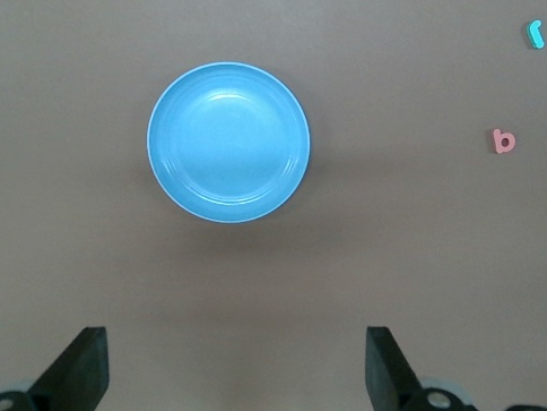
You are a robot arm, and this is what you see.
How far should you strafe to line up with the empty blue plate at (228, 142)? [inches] left by 1.4
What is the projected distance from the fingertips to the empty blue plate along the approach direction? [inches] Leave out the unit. 15.3
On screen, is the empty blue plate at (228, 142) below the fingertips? no
